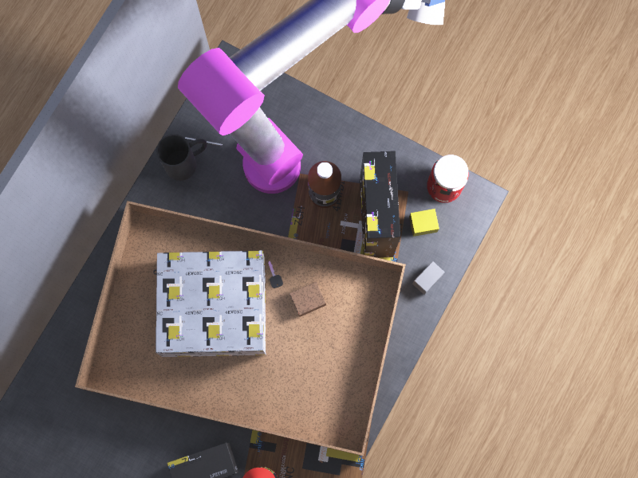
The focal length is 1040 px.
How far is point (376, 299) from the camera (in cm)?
221.0
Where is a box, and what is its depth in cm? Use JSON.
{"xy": [380, 204], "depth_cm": 204.2}
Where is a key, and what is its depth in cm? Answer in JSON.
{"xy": [275, 278], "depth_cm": 221.7}
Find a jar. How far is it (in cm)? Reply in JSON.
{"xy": [447, 178], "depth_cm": 214.0}
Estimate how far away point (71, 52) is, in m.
3.119
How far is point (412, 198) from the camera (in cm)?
226.0
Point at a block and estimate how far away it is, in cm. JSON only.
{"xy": [428, 277], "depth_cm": 218.2}
